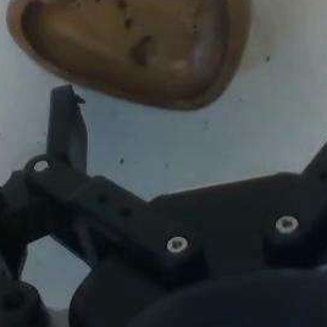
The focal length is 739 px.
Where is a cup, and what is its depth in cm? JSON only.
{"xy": [137, 16], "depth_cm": 30.1}
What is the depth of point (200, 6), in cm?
29.3
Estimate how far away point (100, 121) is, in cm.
35.1
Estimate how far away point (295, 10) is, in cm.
30.6
